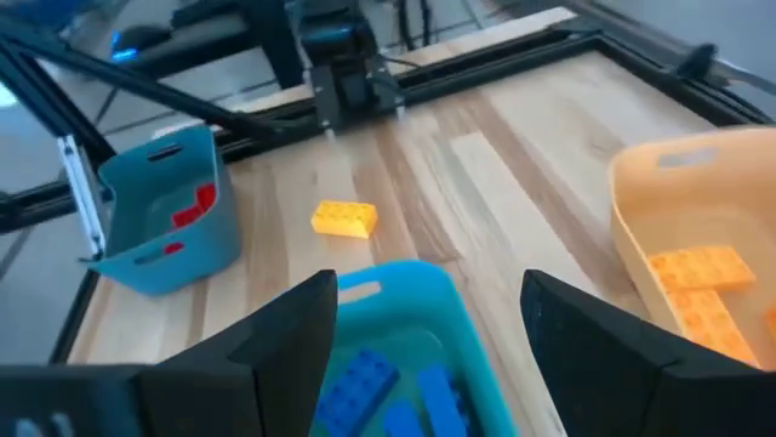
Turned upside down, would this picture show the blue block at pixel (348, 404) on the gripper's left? No.
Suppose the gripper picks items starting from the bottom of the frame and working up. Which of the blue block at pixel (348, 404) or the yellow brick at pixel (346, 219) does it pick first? The blue block.
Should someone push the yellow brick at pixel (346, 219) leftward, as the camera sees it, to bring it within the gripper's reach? No.
